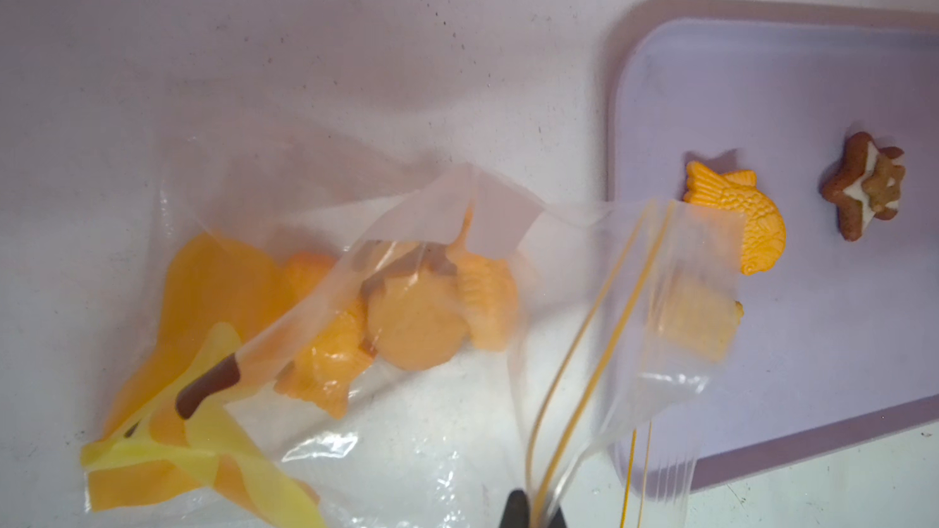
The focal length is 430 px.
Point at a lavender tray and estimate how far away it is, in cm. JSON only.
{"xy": [864, 353], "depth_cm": 27.2}
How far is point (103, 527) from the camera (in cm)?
16.7
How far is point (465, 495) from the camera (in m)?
0.21
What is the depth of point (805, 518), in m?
0.29
